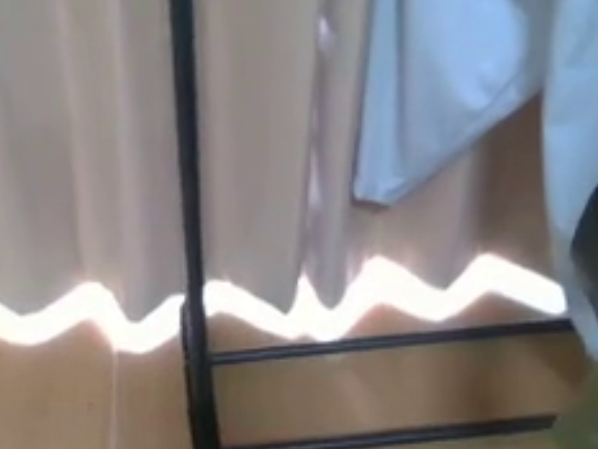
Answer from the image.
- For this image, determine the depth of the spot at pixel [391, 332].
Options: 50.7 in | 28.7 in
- 50.7 in
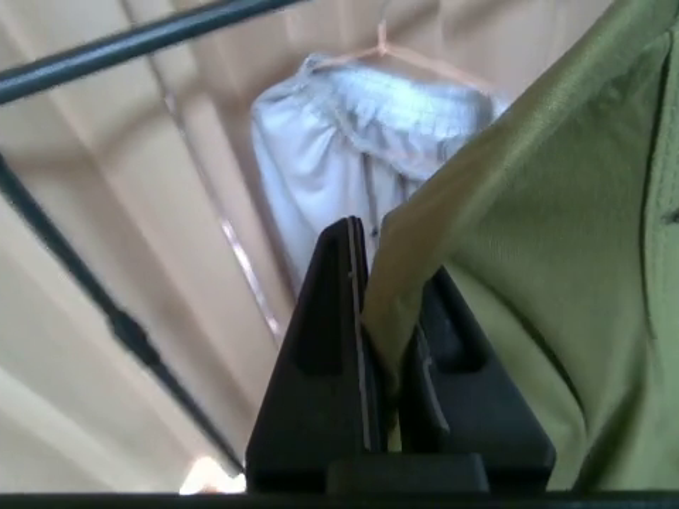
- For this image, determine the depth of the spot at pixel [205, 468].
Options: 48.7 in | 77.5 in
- 48.7 in
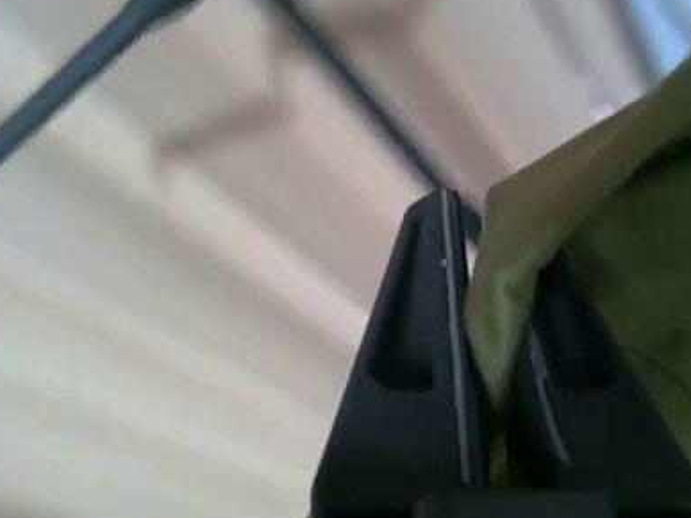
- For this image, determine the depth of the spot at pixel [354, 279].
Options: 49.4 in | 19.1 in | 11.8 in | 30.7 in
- 30.7 in
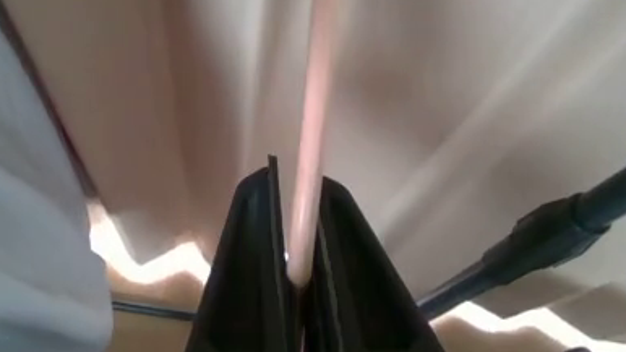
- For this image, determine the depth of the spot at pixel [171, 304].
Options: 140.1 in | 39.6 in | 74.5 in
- 39.6 in
